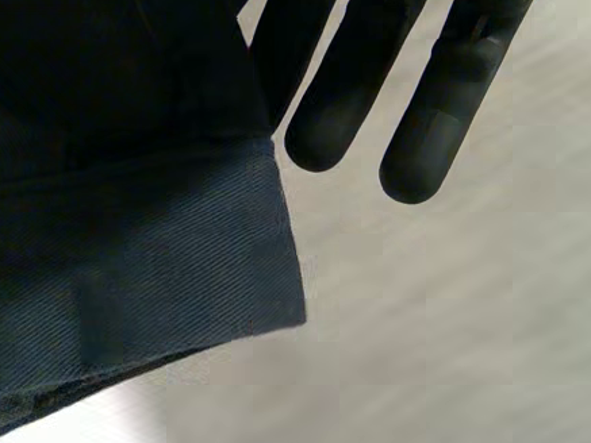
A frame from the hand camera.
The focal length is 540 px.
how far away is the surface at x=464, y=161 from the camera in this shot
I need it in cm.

52.8 centimeters

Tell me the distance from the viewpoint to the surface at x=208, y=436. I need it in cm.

55.4 centimeters

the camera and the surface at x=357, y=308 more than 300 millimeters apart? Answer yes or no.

yes

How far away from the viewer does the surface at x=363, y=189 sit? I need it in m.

0.534 meters

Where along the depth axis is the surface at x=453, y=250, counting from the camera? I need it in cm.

53.3 centimeters

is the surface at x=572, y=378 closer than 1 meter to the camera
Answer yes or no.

yes

